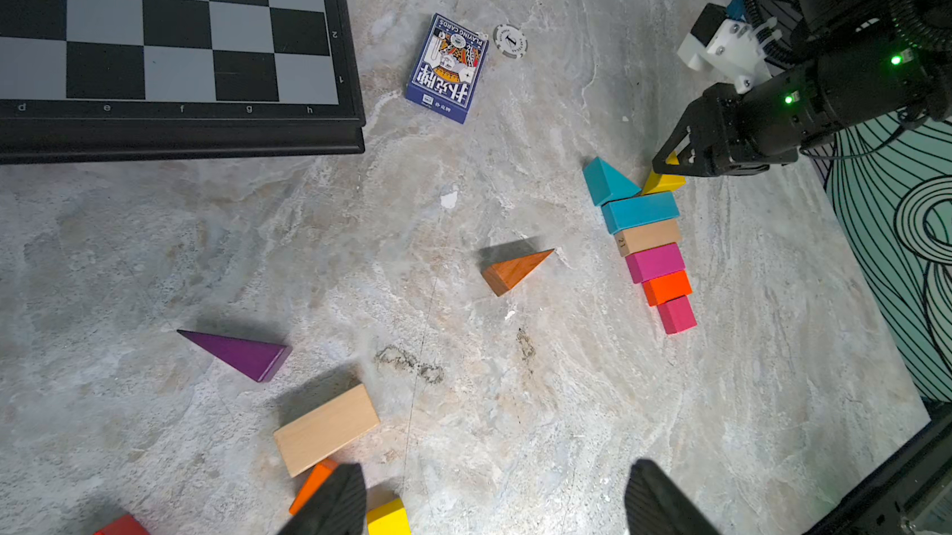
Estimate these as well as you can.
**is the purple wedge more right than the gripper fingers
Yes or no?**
no

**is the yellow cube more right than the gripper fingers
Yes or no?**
no

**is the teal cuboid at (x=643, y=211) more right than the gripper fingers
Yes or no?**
yes

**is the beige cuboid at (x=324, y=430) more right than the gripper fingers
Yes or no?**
no

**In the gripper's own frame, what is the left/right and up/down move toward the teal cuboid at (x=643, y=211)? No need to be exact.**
right 16 cm, down 5 cm

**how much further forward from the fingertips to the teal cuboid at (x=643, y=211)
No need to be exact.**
32 cm

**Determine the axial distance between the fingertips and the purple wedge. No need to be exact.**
13 cm

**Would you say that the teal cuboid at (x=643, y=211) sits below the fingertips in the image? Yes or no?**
no

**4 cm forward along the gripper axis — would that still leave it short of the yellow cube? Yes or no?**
yes

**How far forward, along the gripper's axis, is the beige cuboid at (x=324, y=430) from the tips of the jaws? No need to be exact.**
11 cm

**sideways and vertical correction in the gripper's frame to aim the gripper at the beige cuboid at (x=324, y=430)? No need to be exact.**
left 11 cm, down 11 cm

